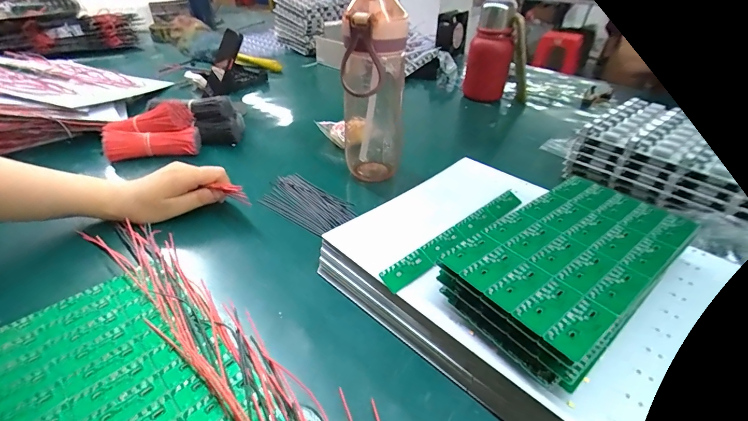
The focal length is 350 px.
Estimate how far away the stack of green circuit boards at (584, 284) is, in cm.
26.9
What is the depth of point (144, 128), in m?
0.488
